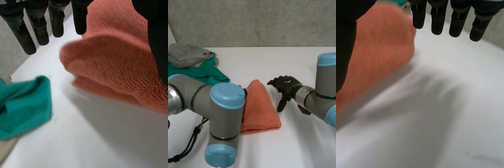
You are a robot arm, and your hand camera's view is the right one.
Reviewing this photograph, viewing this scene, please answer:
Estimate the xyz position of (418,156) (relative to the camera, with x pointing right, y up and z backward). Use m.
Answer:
(-0.002, -0.070, -0.134)

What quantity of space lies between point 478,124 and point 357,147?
0.151 meters

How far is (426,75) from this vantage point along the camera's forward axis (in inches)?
9.69

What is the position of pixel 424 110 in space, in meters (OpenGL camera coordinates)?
(0.006, -0.034, -0.181)

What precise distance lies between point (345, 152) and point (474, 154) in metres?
0.130

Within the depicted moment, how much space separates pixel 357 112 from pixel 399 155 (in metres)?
0.066

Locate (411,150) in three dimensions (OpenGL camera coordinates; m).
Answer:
(-0.009, -0.066, -0.136)

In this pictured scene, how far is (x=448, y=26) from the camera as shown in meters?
0.610

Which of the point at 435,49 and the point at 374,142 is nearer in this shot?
the point at 374,142

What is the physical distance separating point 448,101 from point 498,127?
0.074m

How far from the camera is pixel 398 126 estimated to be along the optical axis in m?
0.153

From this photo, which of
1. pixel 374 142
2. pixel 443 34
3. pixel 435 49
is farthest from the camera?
pixel 443 34

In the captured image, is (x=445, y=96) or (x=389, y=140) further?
(x=445, y=96)

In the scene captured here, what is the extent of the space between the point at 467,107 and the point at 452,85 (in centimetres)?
5.1

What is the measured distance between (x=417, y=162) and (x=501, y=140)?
113mm

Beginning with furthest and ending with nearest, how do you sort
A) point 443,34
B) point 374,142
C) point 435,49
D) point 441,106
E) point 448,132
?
point 443,34 → point 435,49 → point 441,106 → point 448,132 → point 374,142

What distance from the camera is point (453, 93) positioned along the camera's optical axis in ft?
0.736

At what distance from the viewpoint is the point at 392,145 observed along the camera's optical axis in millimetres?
135

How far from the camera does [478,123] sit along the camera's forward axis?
0.189m

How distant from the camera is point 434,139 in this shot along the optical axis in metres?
0.152

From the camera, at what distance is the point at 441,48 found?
14.21 inches

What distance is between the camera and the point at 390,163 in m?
0.122

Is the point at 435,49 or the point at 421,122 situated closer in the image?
the point at 421,122
